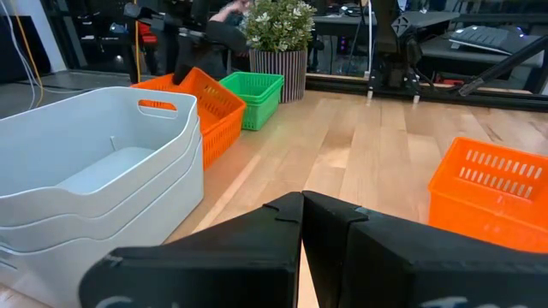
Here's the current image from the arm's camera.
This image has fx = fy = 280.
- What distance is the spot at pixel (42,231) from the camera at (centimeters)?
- 17.8 centimeters
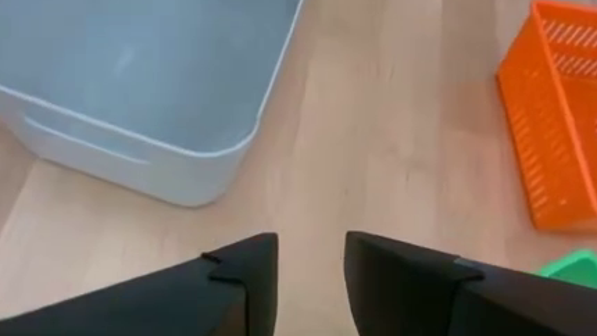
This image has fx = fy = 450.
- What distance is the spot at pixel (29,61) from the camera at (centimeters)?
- 25.0 centimeters
